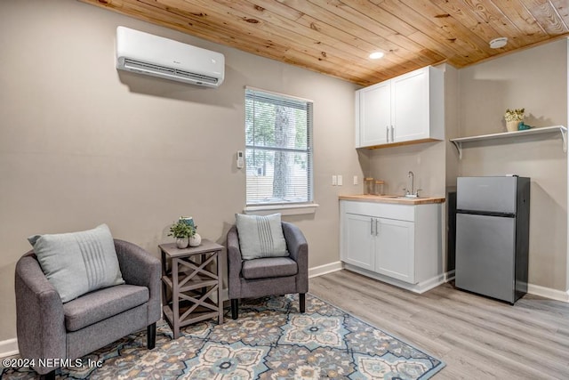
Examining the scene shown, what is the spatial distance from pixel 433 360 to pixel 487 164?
2445mm

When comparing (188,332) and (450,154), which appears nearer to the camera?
(188,332)

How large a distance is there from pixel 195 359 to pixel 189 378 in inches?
7.2

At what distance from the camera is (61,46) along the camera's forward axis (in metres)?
2.19

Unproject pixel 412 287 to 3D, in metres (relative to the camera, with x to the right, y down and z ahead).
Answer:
(1.37, 1.05, 3.17)

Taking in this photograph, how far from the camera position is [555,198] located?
2916 millimetres

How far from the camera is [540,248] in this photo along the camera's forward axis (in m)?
3.02

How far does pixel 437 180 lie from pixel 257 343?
2.69m

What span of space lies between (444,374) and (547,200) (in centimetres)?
228

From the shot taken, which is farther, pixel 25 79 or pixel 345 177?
pixel 345 177

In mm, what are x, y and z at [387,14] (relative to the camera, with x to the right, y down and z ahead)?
(849, -1448, 2432)

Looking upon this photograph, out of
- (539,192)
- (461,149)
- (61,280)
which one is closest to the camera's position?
(61,280)

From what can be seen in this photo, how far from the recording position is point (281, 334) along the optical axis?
2.27 meters

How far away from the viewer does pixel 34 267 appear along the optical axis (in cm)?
178

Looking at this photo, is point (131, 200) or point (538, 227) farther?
point (538, 227)

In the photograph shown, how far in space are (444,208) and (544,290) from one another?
3.93 ft

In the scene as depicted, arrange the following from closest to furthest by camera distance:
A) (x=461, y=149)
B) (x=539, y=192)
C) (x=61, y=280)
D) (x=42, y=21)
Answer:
(x=61, y=280), (x=42, y=21), (x=539, y=192), (x=461, y=149)

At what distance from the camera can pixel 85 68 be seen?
2.28 meters

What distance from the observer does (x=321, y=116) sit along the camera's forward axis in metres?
3.74

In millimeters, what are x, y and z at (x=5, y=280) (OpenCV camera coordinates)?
(-1934, 629, 2041)

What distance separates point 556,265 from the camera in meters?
2.92

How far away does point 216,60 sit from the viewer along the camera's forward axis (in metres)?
2.72

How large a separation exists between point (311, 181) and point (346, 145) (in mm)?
782
